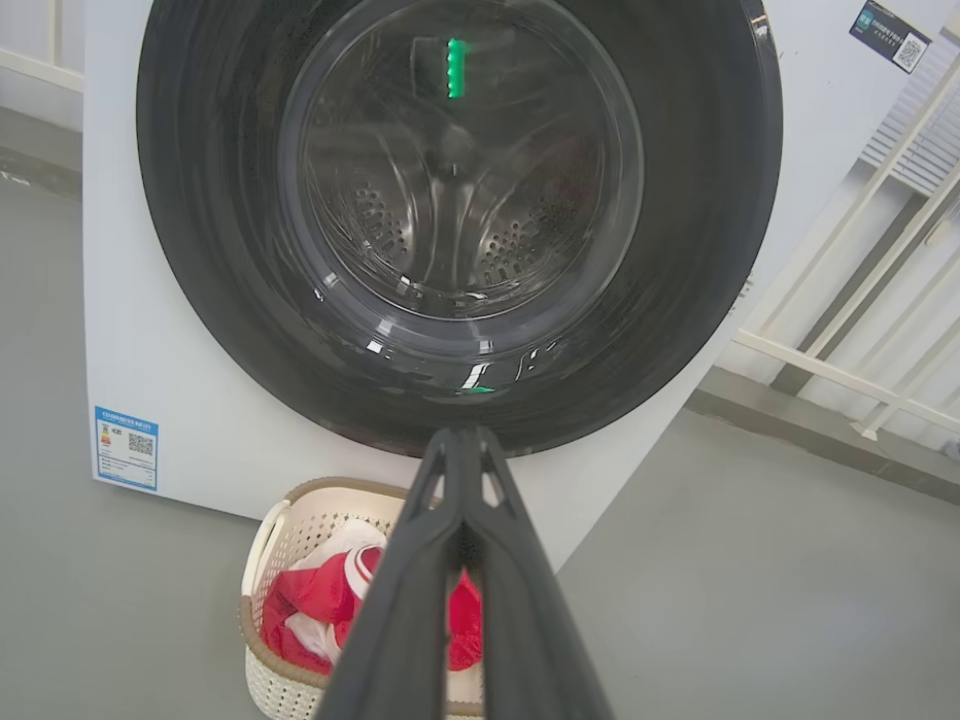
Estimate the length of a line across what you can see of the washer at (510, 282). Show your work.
True size ≈ 62.6 cm
Edge pixels: (86, 282), (767, 282)
Size in the image = 767 − 86 = 681 px
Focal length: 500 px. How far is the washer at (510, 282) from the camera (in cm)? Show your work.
Depth = focal length × true size ÷ size in the image = 500 × 62.6 ÷ 681 = 46.0 cm
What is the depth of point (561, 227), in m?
0.447
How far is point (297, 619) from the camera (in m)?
0.456
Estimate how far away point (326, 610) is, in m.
0.435
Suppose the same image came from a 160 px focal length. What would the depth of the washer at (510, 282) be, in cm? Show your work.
Depth = focal length × true size ÷ size in the image = 160 × 62.6 ÷ 681 = 14.7 cm
